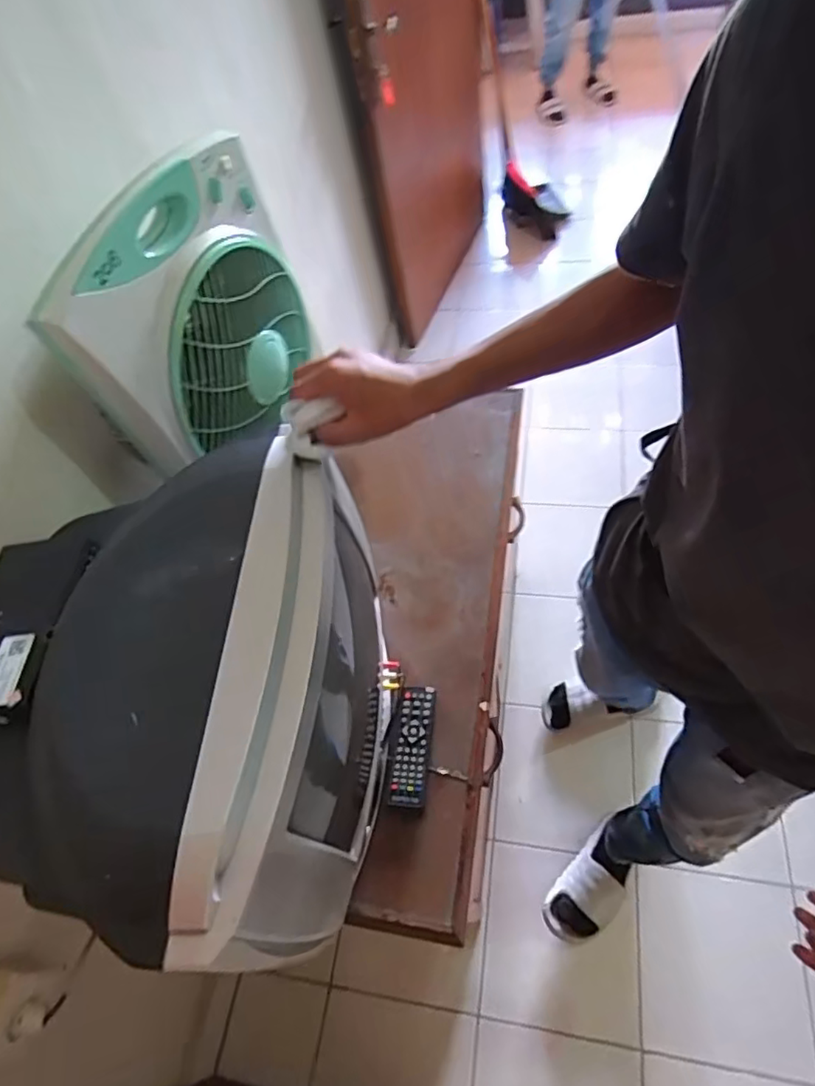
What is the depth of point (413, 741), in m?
0.721
